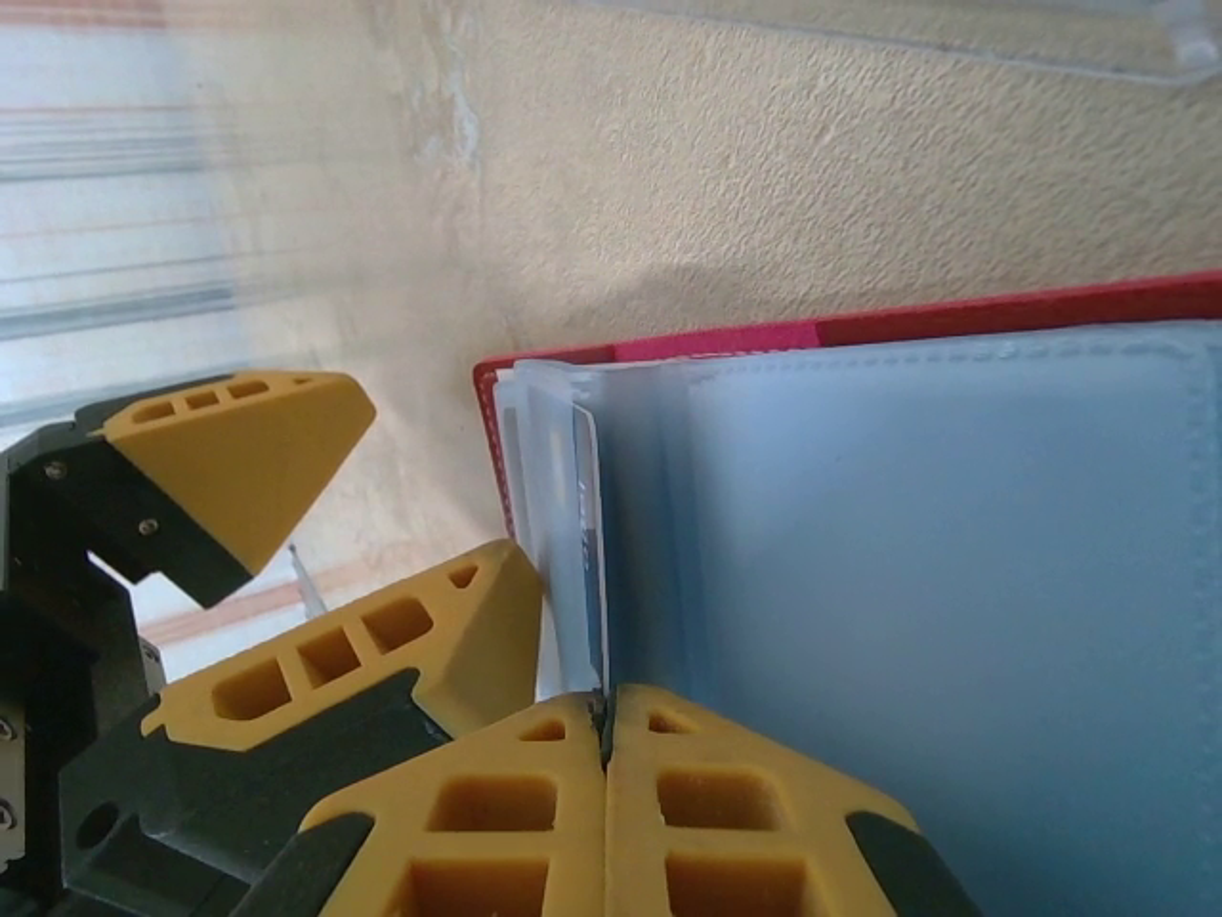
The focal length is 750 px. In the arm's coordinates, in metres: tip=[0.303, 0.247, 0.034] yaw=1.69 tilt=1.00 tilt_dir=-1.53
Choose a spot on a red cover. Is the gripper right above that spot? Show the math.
Red cover: at (1194, 295)
Spot straight below the gripper: (726, 672)
Offset right in the picture ≈ 0.039 m
Offset up in the picture ≈ 0.058 m
Picture right, in the arm's axes = (cos(yaw), sin(yaw)) = (cos(1.69), sin(1.69)) = (-0.119, 0.993)
Picture up, in the arm's axes = (-sin(yaw), cos(yaw)) = (-0.993, -0.119)
Move = offset right × picture right + offset up × picture up = 0.039 × (-0.119, 0.993) + 0.058 × (-0.993, -0.119) = (-0.062, 0.032) m
Goal = tip + move = (0.303, 0.247) + (-0.062, 0.032) = (0.241, 0.279) m
Distance to move = √((-0.062)² + 0.032²) = 0.070 m
Lined up (within 0.02 m)? 0.070 ≥ 0.02, so no
